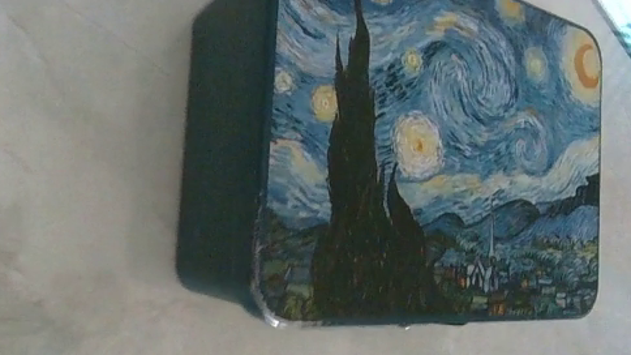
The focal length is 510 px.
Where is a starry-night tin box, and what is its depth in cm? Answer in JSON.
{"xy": [394, 162], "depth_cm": 17.0}
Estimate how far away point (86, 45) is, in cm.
19.8
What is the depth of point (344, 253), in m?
0.16
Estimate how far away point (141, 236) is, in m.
0.20
